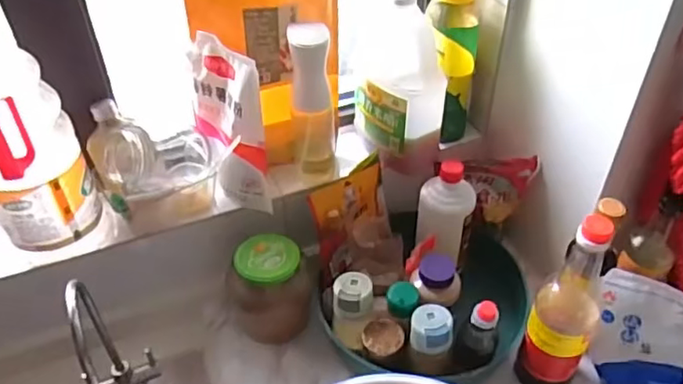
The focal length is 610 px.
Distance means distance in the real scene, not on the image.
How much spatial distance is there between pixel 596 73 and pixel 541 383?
1.344 ft

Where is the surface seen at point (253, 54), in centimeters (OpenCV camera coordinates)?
(-10.9, -17.2, 77.2)

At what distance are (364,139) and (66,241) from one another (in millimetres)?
428

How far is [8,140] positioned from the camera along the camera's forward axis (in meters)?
0.637

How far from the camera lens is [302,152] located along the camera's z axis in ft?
2.725

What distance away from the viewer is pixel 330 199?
0.811 meters

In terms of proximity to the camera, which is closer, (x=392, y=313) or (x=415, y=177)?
(x=392, y=313)

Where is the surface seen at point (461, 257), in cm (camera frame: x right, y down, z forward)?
(17.3, 9.5, 87.0)

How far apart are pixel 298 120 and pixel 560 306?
0.401 metres

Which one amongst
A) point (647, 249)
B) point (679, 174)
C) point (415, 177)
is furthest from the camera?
point (415, 177)

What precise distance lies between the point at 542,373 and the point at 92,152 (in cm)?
63.2

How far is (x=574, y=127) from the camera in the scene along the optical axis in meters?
0.830

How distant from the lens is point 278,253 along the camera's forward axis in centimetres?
80.3

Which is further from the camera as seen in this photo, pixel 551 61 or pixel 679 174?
pixel 551 61

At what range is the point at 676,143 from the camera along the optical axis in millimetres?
668

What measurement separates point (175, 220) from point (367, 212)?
0.266m

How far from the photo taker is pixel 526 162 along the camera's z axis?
2.732 ft

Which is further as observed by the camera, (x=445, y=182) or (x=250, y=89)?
(x=445, y=182)

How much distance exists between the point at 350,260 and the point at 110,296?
33.2cm

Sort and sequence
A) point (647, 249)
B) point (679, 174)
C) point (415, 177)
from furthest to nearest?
point (415, 177)
point (647, 249)
point (679, 174)

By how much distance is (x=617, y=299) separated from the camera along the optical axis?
0.729 meters

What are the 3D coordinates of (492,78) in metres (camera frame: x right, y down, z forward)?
(0.217, -0.163, 0.872)

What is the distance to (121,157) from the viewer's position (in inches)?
29.38
